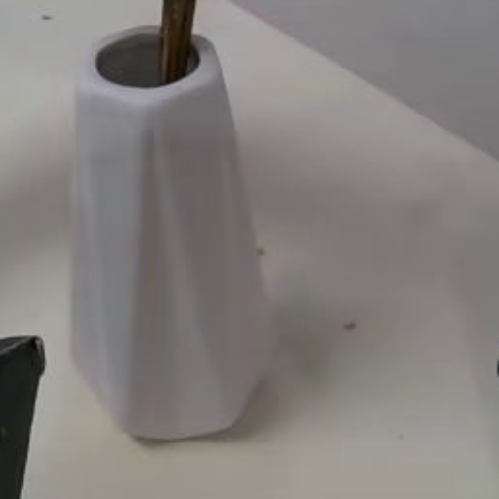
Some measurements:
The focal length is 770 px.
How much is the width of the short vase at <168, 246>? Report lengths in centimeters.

roughly 5.8 cm

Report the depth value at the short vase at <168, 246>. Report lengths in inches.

roughly 9.3 in

